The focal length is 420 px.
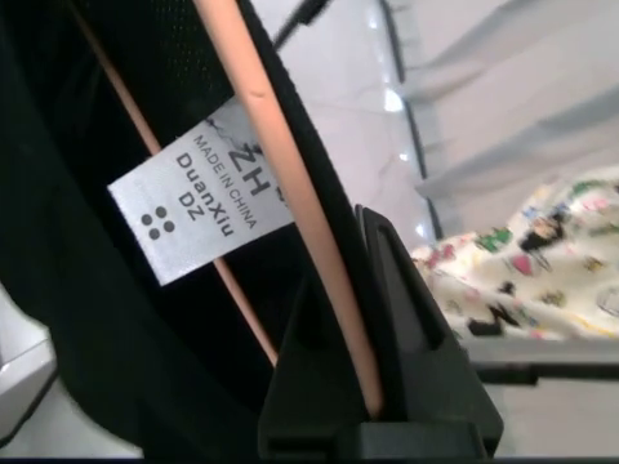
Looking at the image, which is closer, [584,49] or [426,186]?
[584,49]

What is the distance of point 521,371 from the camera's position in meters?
0.54

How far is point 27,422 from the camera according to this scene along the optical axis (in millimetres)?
655

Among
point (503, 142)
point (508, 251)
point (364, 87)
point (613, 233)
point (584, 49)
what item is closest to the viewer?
point (613, 233)

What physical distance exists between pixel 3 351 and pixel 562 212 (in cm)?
81.0

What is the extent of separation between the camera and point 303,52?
1.47 m

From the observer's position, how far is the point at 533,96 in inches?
50.43

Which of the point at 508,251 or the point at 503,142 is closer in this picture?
the point at 508,251

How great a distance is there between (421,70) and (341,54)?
1.014 ft

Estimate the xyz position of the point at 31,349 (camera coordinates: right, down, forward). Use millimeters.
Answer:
(-432, 184, 654)

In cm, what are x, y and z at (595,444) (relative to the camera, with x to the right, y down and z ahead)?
(81.1, 60.2, 116.0)

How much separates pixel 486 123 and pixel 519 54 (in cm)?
22.8

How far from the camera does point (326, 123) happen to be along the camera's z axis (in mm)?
1450

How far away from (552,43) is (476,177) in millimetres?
452

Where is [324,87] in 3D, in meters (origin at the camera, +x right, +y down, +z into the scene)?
(0.054, -0.515, 1.487)

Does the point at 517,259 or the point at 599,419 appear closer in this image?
the point at 517,259

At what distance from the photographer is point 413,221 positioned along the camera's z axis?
1.56 meters

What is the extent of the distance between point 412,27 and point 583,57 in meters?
0.71

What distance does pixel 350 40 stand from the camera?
5.295ft

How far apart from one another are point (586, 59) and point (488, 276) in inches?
39.52

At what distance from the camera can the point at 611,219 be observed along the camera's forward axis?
1.424ft

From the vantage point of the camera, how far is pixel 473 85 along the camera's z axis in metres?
1.46

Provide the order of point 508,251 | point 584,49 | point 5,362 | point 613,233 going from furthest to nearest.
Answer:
point 584,49, point 5,362, point 508,251, point 613,233
